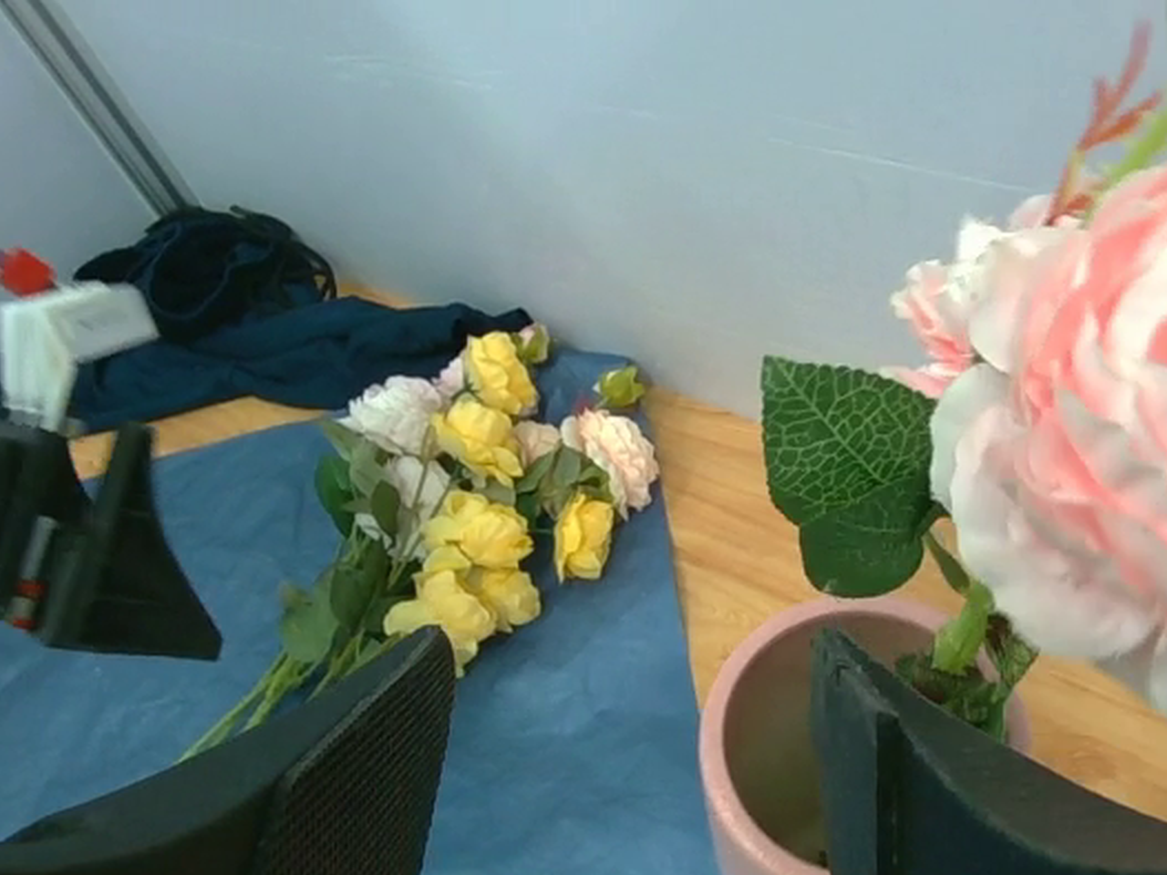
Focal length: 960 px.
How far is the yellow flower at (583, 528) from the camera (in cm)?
62.0
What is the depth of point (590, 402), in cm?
66.8
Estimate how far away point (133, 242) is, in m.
0.88
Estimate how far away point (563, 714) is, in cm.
57.6
